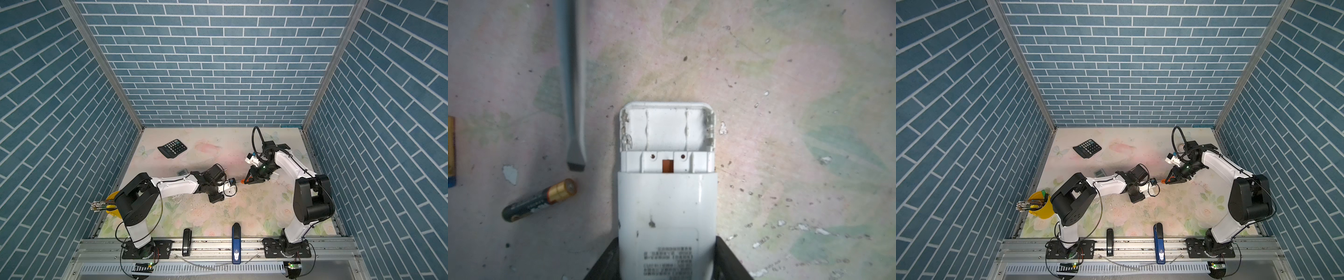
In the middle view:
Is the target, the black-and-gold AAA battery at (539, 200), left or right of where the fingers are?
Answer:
Easy: left.
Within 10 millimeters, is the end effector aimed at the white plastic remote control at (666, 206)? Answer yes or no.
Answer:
No.
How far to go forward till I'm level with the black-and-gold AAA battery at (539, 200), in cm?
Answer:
1.1 centimeters more.
